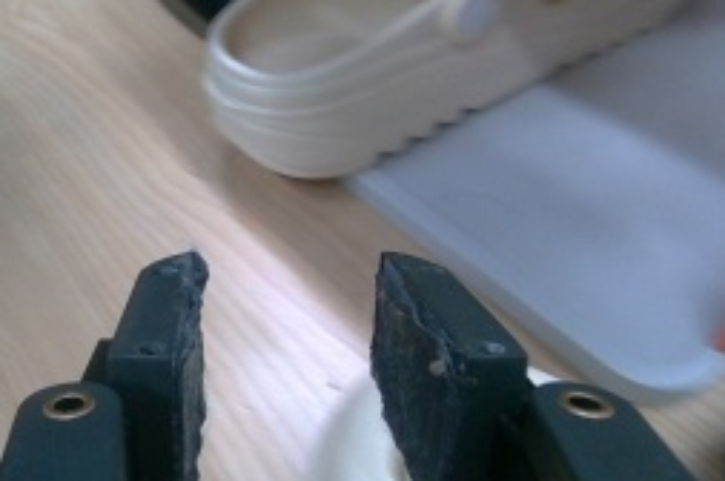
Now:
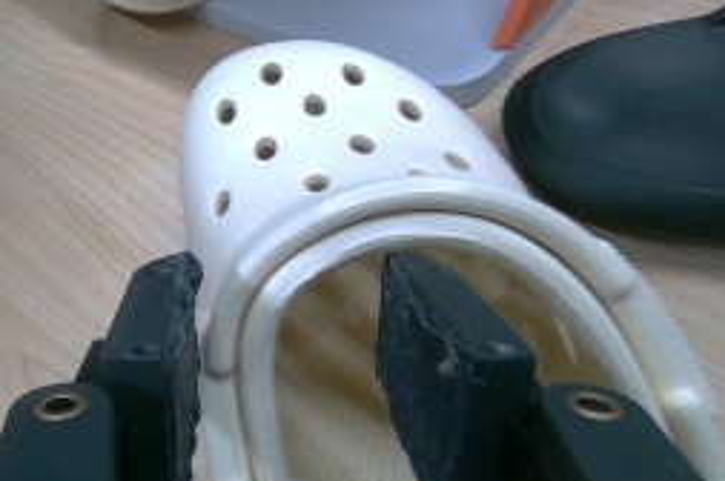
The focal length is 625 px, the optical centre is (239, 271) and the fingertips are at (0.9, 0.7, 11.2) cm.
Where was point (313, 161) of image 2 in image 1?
out of view
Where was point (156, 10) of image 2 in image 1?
[299, 175]
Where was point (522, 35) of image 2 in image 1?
out of view
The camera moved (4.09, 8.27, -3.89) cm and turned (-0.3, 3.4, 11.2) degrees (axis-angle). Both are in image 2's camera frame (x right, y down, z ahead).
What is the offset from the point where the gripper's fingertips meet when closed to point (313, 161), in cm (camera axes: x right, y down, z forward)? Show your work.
In image 1: out of view, so can't triangulate
Depth: about 15.2 cm
Right of the camera = (x - centre x) * depth / focal length = (313 - 239) * 15.2 / 625 = 1.8 cm
Down from the camera = (y - centre y) * depth / focal length = (161 - 271) * 15.2 / 625 = -2.7 cm
Offset = (right, down, depth) - fingertips = (1.8, -2.7, 15.2) - (0.9, 0.7, 11.2) = (0.9, -3.4, 4.0) cm
Is that point where the fingertips would close? no
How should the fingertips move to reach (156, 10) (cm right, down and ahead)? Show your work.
In image 1: (299, 175)
Lens distortion: small
Without the rotation = (299, 175) rotated by (0.3, -3.4, -11.2) degrees = (242, 166)
Disparity in y = 166 - 10 = 156 px
Pixels from centre = 166 - 271 = -105 px
Depth = (focal length * move down - pixels from centre * move ahead) / disparity = (625 * 8.27 - (-105) * (-3.89)) / 156 = (5168.75 - 408.45) / 156 = 4760.3 / 156 = 30.5 cm
Right of the camera = (x - centre x) * depth / focal length = (156 - 239) * 30.5 / 625 = -4.1 cm
Down from the camera = (y - centre y) * depth / focal length = (10 - 271) * 30.5 / 625 = -12.7 cm
Offset = (right, down, depth) - fingertips = (-4.1, -12.7, 30.5) - (0.9, 0.7, 11.2) = (-5.0, -13.4, 19.3) cm
Is that point where the fingertips would close? no
